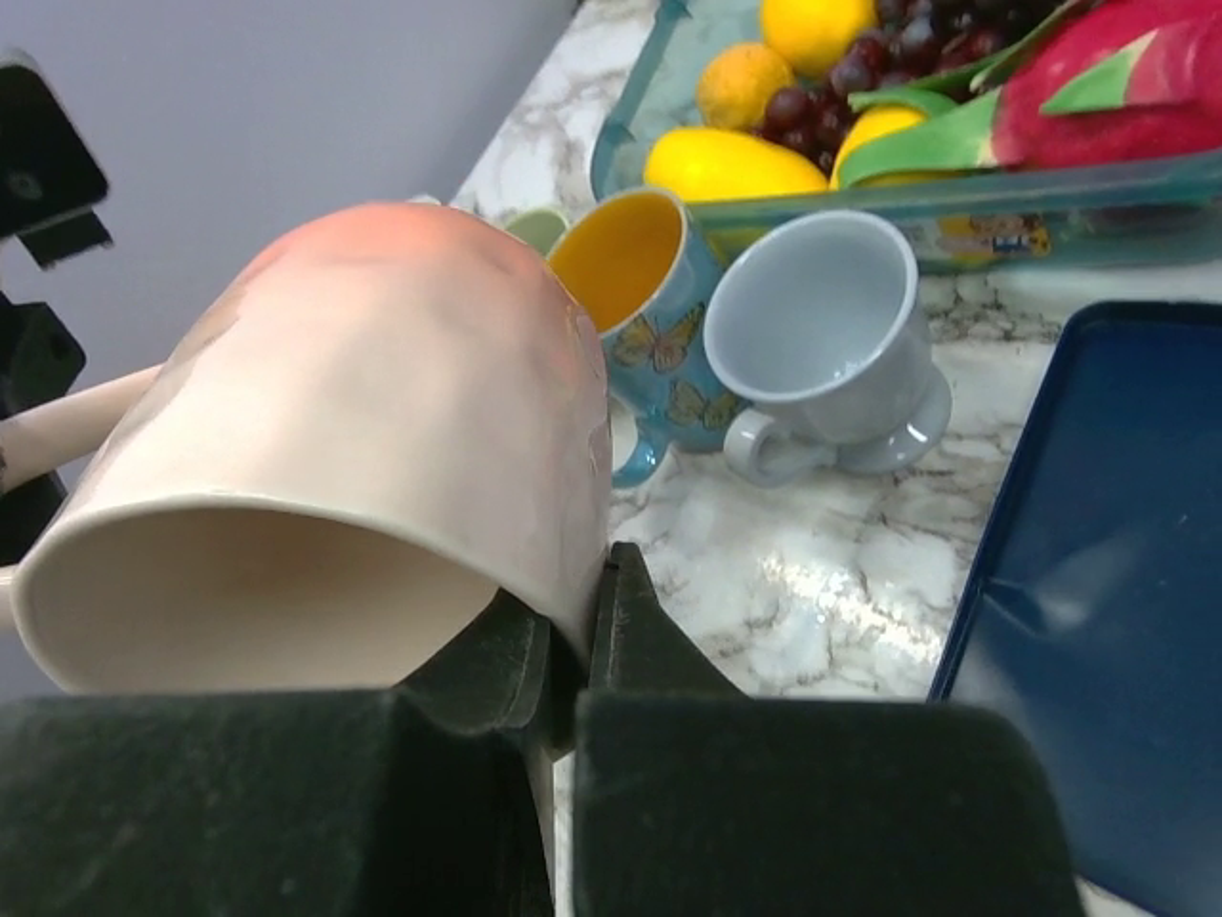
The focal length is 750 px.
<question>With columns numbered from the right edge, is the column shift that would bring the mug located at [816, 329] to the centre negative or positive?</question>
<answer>positive</answer>
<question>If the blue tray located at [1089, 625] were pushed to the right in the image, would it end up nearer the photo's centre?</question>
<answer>no</answer>
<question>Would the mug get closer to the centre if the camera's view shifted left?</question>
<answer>no</answer>
